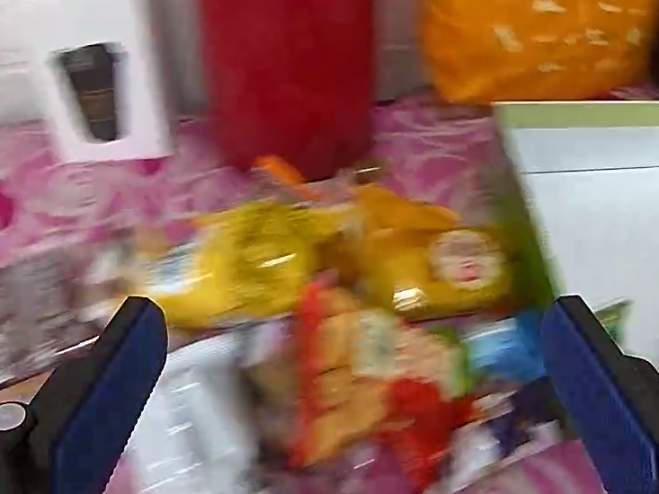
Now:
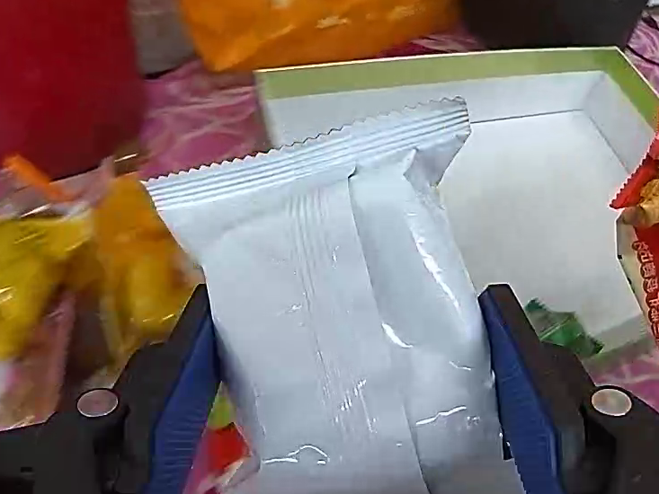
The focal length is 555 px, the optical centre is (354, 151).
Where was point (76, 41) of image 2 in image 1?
[333, 63]
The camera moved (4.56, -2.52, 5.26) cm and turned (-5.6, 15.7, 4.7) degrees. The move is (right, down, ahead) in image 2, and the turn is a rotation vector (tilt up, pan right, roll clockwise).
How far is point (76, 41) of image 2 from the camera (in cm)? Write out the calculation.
Same point in image 1: (333, 63)
Lens distortion: too large to triangulate
Estimated depth ≈ 29.9 cm
